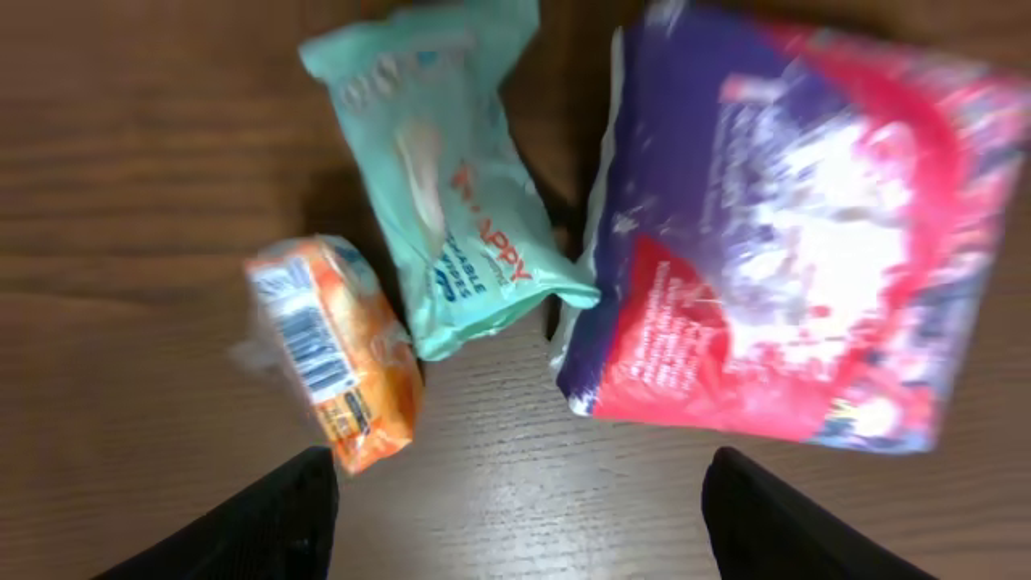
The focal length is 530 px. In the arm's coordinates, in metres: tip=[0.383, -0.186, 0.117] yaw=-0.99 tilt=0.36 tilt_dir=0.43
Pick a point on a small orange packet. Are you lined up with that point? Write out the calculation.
Small orange packet: at (331, 355)
Where the gripper would land: (500, 342)
Error right in the image ≈ -0.054 m
Error up in the image ≈ 0.005 m, after correcting for the viewing angle (in raw pixels, the point is below the landing spot)
Image right, in the arm's axes = (cos(yaw), sin(yaw)) = (cos(-0.99), sin(-0.99)) = (0.549, -0.836)
Image up, in the arm's axes = (-sin(yaw), cos(yaw)) = (0.836, 0.549)
Move = error right * image right + error up * image up = -0.054 * (0.549, -0.836) + 0.005 * (0.836, 0.549) = (-0.025, 0.048) m
Target = tip + move = (0.383, -0.186) + (-0.025, 0.048) = (0.358, -0.138) m
Length of the move = sqrt((-0.025)^2 + 0.048^2) = 0.054 m
Lined up (within 0.02 m)? 0.054 >= 0.02, so no
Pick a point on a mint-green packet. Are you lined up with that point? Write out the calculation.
Mint-green packet: at (453, 179)
Where the gripper would land: (500, 342)
Error right in the image ≈ -0.016 m
Error up in the image ≈ 0.061 m
Image right, in the arm's axes = (cos(yaw), sin(yaw)) = (cos(-0.99), sin(-0.99)) = (0.549, -0.836)
Image up, in the arm's axes = (-sin(yaw), cos(yaw)) = (0.836, 0.549)
Move = error right * image right + error up * image up = -0.016 * (0.549, -0.836) + 0.061 * (0.836, 0.549) = (0.042, 0.047) m
Target = tip + move = (0.383, -0.186) + (0.042, 0.047) = (0.425, -0.139) m
Length of the move = sqrt(0.042^2 + 0.047^2) = 0.063 m
Lined up (within 0.02 m)? 0.063 >= 0.02, so no
